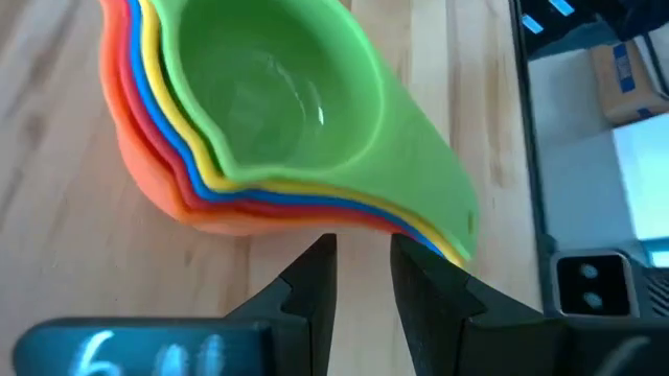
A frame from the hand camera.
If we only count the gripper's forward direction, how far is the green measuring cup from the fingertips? 48 mm forward.
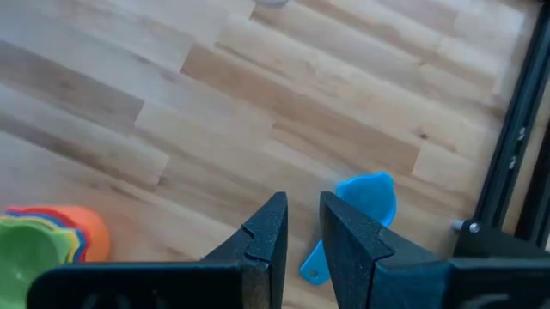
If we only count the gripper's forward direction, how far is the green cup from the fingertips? 91 mm forward.
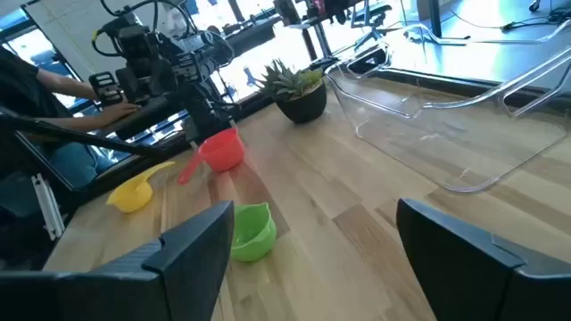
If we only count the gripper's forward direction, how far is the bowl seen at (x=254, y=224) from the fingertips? 208 mm forward.
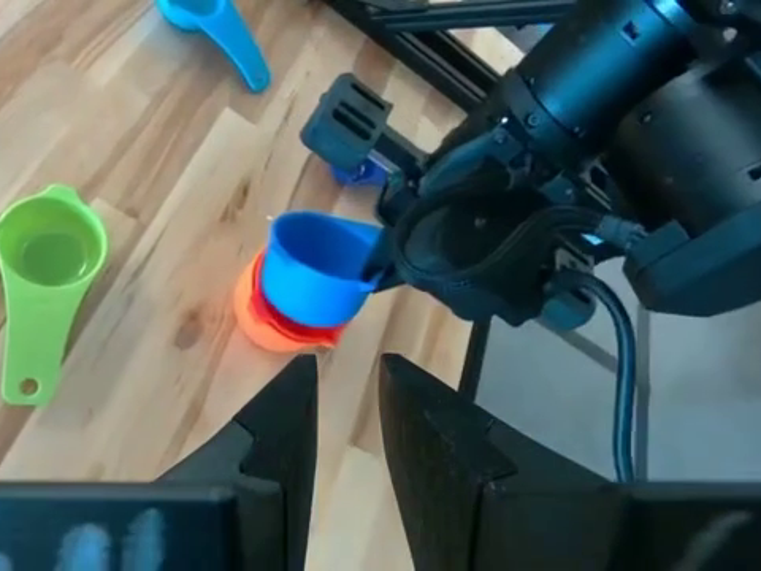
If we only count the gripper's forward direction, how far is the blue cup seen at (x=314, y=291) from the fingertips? 190 mm forward.
